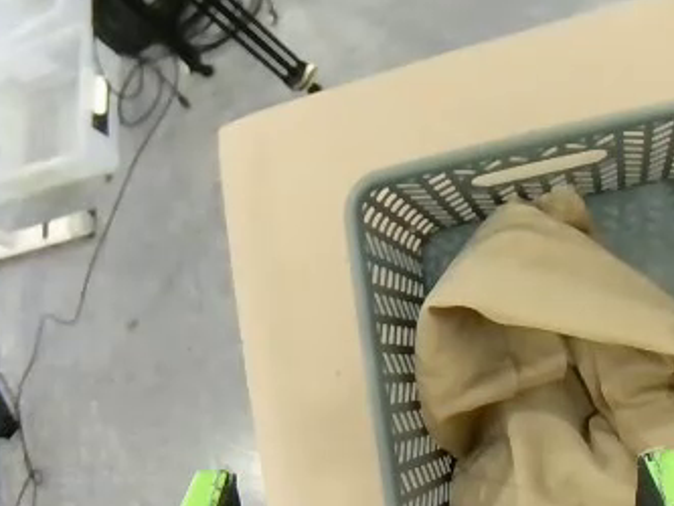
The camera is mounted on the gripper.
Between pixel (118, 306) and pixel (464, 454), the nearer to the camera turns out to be pixel (464, 454).
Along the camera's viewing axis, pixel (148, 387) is 1611 mm out.
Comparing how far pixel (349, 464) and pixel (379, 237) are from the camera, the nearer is pixel (379, 237).
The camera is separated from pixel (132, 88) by 1769 mm.
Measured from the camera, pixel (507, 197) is 474 mm away.
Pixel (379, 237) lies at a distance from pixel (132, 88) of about 1481 mm.
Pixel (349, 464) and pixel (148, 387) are 1177 mm apart.
